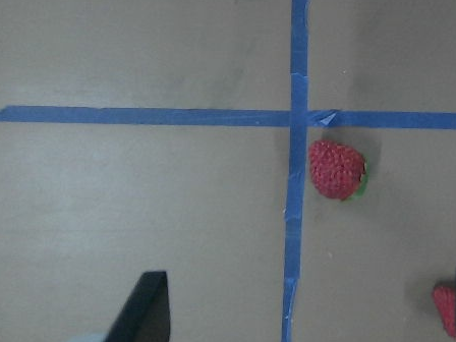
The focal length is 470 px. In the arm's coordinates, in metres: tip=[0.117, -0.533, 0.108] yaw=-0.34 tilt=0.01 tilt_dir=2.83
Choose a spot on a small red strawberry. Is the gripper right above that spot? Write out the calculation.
Small red strawberry: at (338, 168)
Spot straight below the gripper: (297, 182)
Error right in the picture ≈ 0.022 m
Error up in the picture ≈ 0.016 m
Picture right, in the arm's axes = (cos(yaw), sin(yaw)) = (cos(-0.34), sin(-0.34)) = (0.943, -0.333)
Picture up, in the arm's axes = (-sin(yaw), cos(yaw)) = (0.333, 0.943)
Move = error right × picture right + error up × picture up = 0.022 × (0.943, -0.333) + 0.016 × (0.333, 0.943) = (0.026, 0.008) m
New position = tip + move = (0.117, -0.533) + (0.026, 0.008) = (0.143, -0.525) m
Length of the move = √(0.026² + 0.008²) = 0.027 m
Lined up (within 0.02 m)? 0.027 ≥ 0.02, so no
